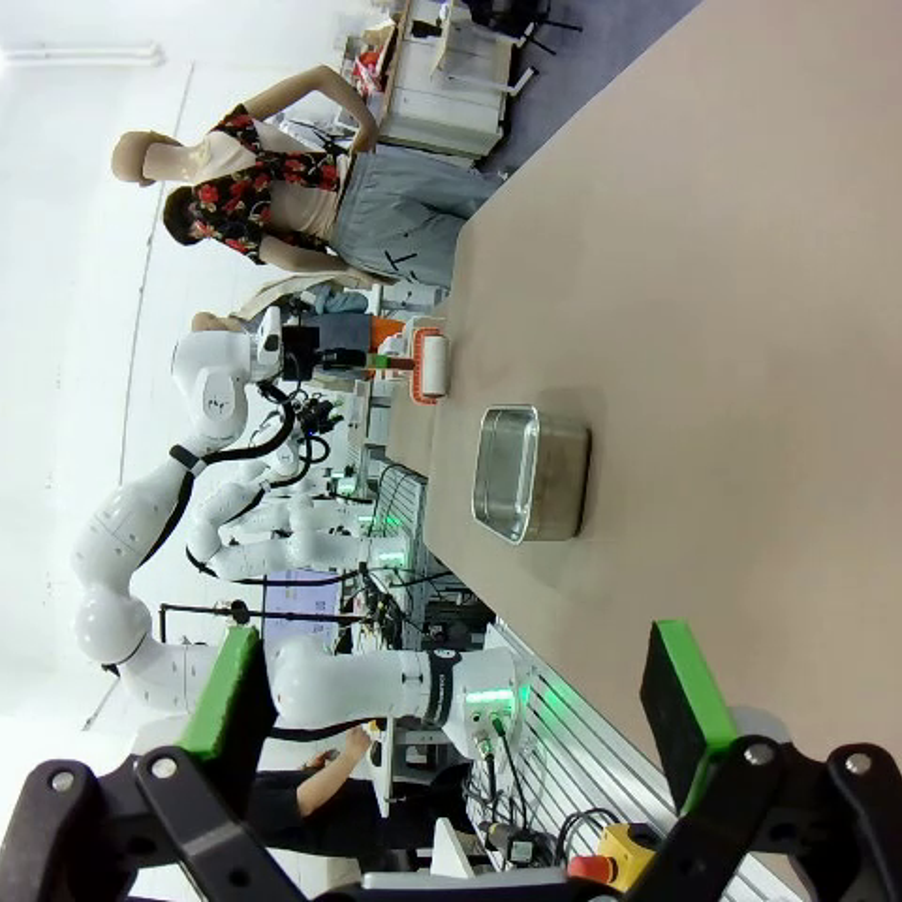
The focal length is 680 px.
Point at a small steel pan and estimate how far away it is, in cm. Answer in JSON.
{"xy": [534, 470], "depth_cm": 57.8}
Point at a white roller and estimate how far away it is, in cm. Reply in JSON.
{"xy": [431, 363], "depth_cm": 116.1}
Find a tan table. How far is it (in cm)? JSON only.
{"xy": [805, 339], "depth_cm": 35.0}
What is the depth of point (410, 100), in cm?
383.8
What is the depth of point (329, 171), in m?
1.535
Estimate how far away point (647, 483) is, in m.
0.509
